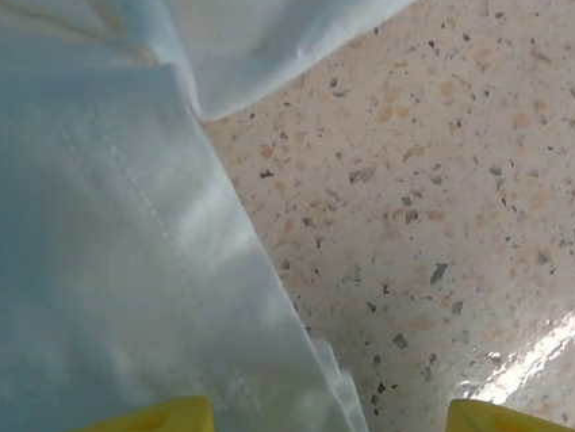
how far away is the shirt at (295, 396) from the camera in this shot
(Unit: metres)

Approximately 0.112 metres.

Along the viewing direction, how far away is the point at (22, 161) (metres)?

0.111 metres or so.

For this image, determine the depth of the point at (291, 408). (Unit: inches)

The depth is 4.4 inches.

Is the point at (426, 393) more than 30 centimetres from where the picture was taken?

No.

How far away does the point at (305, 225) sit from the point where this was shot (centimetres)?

11.9 centimetres from the camera.

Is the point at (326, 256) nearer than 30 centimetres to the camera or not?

Yes.

